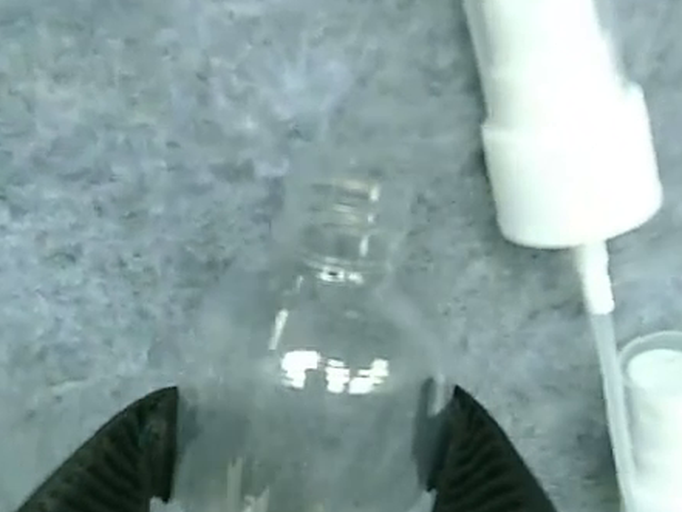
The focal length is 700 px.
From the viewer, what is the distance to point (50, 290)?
12.0 cm

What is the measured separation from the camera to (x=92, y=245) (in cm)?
11.6

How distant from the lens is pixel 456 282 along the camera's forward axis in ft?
0.403

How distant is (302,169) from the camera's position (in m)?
0.112

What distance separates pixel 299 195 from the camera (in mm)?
114

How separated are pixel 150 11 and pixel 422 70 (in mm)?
41

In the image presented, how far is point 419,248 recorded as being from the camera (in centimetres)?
12.0

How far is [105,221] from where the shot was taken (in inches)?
4.51

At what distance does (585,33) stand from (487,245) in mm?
40

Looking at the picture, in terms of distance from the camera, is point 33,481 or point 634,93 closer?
point 634,93

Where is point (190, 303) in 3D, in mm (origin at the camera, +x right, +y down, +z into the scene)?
(-27, 8, 122)

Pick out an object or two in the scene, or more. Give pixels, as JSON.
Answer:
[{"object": "clear topless bottle", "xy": [333, 354]}]

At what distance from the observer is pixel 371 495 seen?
0.131 metres

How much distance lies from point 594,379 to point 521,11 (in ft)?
0.242

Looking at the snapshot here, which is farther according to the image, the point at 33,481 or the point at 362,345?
the point at 33,481

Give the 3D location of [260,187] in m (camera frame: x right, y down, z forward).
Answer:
(-0.013, -0.011, 0.113)

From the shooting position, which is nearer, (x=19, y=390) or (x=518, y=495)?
(x=518, y=495)
